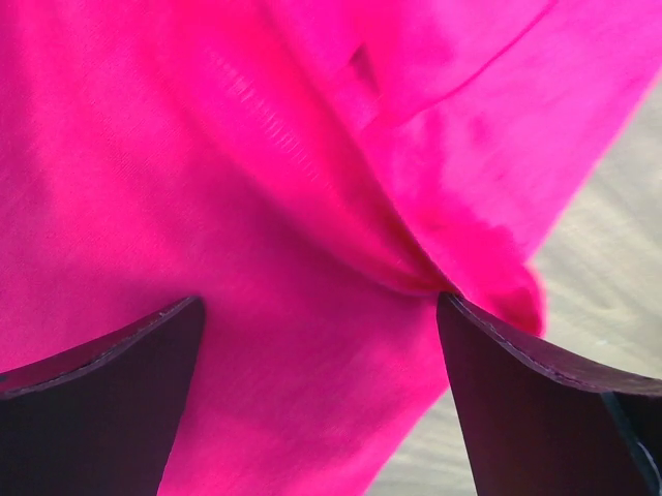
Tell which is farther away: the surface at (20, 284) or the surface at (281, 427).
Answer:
the surface at (281, 427)
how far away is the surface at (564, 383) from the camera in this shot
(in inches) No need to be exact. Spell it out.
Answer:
three inches
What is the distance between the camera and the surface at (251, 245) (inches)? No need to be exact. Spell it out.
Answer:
six inches
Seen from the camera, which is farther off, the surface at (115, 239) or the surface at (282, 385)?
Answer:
the surface at (282, 385)
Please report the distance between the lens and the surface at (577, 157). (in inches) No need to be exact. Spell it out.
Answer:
seven inches
